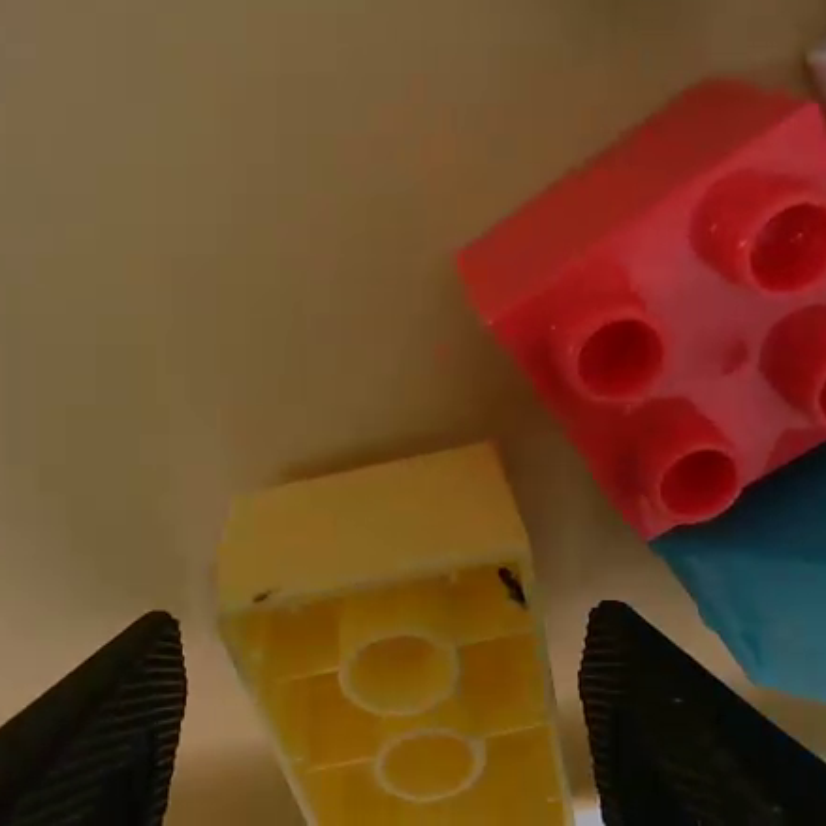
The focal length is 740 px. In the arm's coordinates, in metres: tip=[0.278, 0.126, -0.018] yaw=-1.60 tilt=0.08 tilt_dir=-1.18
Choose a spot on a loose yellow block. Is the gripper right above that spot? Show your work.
Loose yellow block: at (377, 533)
Spot straight below the gripper: (386, 648)
Error right in the picture ≈ -0.002 m
Error up in the picture ≈ 0.022 m
Picture right, in the arm's axes = (cos(yaw), sin(yaw)) = (cos(-1.60), sin(-1.60)) = (-0.029, -1.000)
Picture up, in the arm's axes = (-sin(yaw), cos(yaw)) = (1.000, -0.029)
Move = error right * picture right + error up * picture up = -0.002 * (-0.029, -1.000) + 0.022 * (1.000, -0.029) = (0.022, 0.001) m
Target = tip + move = (0.278, 0.126) + (0.022, 0.001) = (0.300, 0.127) m
Length of the move = sqrt(0.022^2 + 0.001^2) = 0.022 m
Lined up (within 0.02 m)? 0.022 >= 0.02, so no
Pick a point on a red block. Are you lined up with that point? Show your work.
Red block: at (725, 300)
Spot straight below the gripper: (386, 648)
Error right in the picture ≈ 0.030 m
Error up in the picture ≈ 0.050 m
Picture right, in the arm's axes = (cos(yaw), sin(yaw)) = (cos(-1.60), sin(-1.60)) = (-0.029, -1.000)
Picture up, in the arm's axes = (-sin(yaw), cos(yaw)) = (1.000, -0.029)
Move = error right * picture right + error up * picture up = 0.030 * (-0.029, -1.000) + 0.050 * (1.000, -0.029) = (0.049, -0.031) m
Target = tip + move = (0.278, 0.126) + (0.049, -0.031) = (0.327, 0.095) m
Length of the move = sqrt(0.049^2 + (-0.031)^2) = 0.058 m
Lined up (within 0.02 m)? 0.058 >= 0.02, so no
